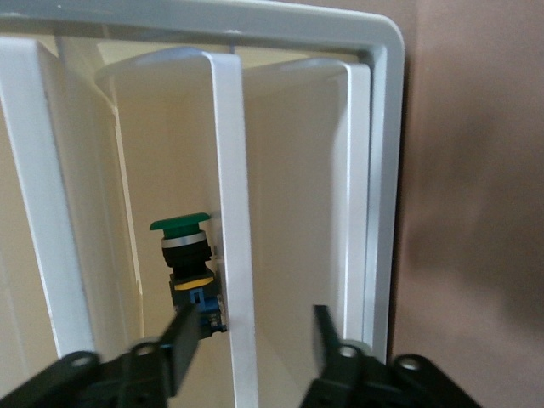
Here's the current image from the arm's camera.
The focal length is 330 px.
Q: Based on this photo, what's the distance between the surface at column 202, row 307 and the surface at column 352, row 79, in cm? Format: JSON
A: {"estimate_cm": 15.3}
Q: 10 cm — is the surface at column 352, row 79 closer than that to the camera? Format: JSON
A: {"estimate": false}
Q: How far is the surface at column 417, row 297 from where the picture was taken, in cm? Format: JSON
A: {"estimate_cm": 17.0}
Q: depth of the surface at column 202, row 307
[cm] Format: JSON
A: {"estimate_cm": 20.1}
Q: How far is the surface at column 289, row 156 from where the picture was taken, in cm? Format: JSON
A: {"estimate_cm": 24.9}
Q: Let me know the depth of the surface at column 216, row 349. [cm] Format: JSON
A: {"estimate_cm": 20.8}
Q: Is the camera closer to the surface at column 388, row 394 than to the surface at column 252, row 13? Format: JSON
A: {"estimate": true}
